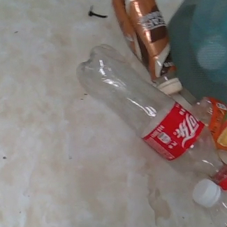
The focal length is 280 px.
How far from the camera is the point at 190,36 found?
368 millimetres

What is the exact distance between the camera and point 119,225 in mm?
311

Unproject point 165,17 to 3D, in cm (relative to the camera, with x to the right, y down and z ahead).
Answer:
(8.6, -16.0, 47.8)

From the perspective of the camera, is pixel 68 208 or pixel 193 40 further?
pixel 193 40

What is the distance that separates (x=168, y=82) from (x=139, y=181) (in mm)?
141

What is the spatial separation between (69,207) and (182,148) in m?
0.15

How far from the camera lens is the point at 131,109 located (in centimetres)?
33.8

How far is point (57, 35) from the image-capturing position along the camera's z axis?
1.258 feet

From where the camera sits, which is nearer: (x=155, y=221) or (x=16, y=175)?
(x=16, y=175)

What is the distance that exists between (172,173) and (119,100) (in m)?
0.12

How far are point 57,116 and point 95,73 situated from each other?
7.0cm

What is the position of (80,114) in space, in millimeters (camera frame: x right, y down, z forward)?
(-42, 2, 349)

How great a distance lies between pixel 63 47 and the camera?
1.245 ft

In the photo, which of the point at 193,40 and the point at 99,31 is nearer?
the point at 193,40

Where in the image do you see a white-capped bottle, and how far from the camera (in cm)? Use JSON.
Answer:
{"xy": [211, 195], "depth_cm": 32.1}

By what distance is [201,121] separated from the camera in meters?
0.36

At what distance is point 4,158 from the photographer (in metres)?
0.29

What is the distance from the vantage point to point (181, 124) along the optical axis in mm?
322
